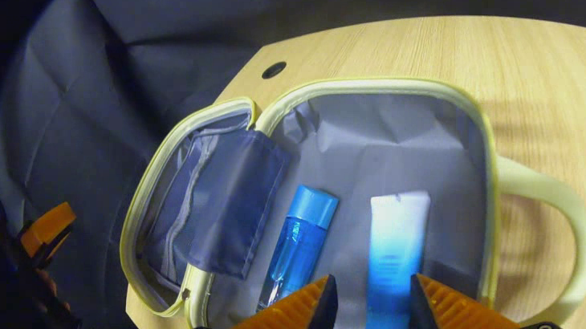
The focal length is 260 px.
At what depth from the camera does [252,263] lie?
0.723 feet

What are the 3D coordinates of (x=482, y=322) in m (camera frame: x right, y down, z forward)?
(0.067, 0.072, 0.062)

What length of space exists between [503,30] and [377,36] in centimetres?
20.5

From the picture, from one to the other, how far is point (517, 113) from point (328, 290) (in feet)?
0.821

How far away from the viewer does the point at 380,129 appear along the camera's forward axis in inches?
9.28

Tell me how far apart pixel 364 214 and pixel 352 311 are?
0.314 feet

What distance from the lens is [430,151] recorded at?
207 millimetres

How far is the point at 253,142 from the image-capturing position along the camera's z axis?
0.803 feet

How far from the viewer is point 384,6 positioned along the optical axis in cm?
34.2

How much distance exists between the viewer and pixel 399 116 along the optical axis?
21.1cm

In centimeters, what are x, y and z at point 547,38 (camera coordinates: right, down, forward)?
(33.3, -21.7, 18.4)

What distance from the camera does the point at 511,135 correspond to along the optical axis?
17.5 centimetres

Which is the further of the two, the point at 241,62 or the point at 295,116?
the point at 241,62

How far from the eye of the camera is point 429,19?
32.4 centimetres

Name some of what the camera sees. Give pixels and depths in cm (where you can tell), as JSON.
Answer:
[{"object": "blue bottle", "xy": [299, 244], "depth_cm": 20.2}, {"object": "handle", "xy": [559, 226], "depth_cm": 11.4}, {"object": "suitcase", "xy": [374, 130], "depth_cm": 24.0}, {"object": "white-and-blue tube", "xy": [394, 258]}]

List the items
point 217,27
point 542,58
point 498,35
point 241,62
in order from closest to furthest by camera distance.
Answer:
point 542,58, point 498,35, point 217,27, point 241,62

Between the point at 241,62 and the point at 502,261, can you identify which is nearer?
the point at 502,261

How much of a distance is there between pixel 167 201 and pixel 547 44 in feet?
1.974
